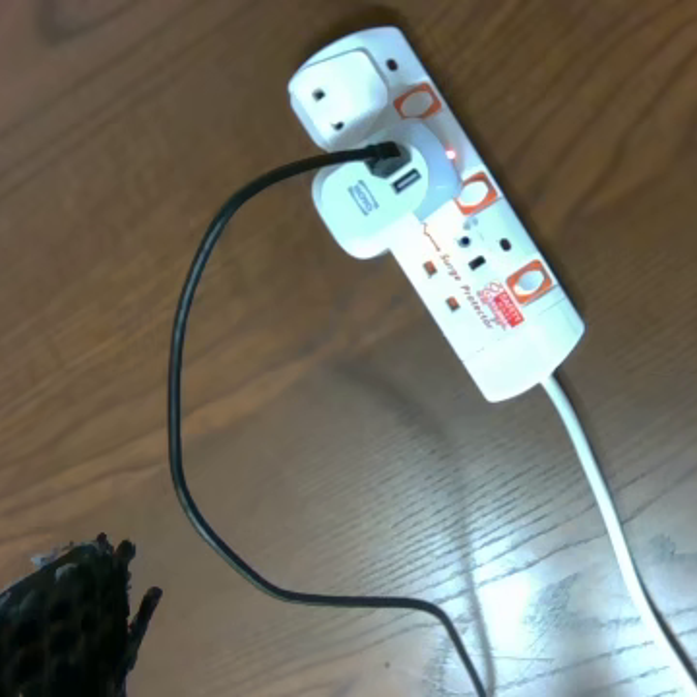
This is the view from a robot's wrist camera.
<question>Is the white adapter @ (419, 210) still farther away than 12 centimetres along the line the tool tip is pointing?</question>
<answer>Yes.</answer>
